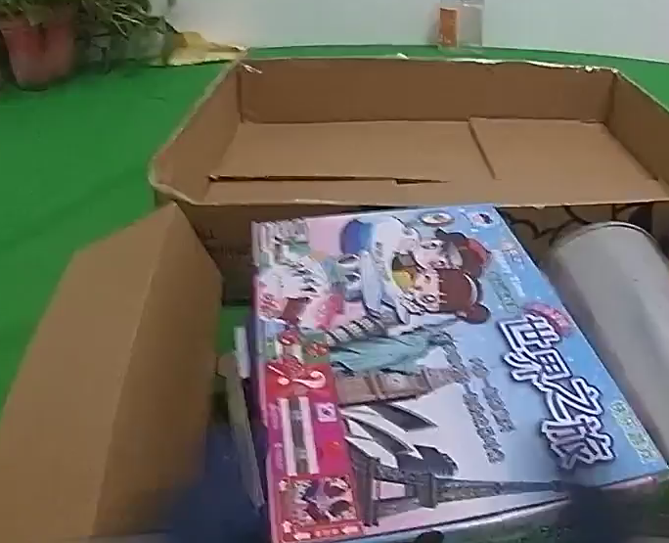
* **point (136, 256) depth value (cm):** 26.8
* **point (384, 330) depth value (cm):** 20.3
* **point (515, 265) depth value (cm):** 23.3
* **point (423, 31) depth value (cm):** 98.2
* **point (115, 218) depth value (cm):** 46.9
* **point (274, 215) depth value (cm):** 30.4
